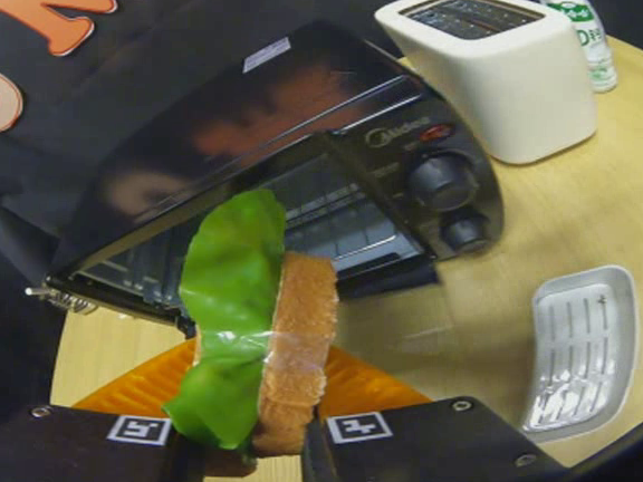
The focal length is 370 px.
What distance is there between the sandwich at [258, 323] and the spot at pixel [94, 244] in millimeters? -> 211 millimetres.
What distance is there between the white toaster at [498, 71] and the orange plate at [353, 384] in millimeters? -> 224 millimetres.
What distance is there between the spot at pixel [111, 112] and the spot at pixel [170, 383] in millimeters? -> 686 millimetres.
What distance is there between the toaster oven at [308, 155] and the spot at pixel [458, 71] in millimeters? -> 147 millimetres.
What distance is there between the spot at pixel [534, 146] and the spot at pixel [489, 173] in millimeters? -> 126 millimetres.
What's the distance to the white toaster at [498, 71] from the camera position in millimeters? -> 197 millimetres.
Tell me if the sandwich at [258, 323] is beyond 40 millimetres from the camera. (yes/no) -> Yes.
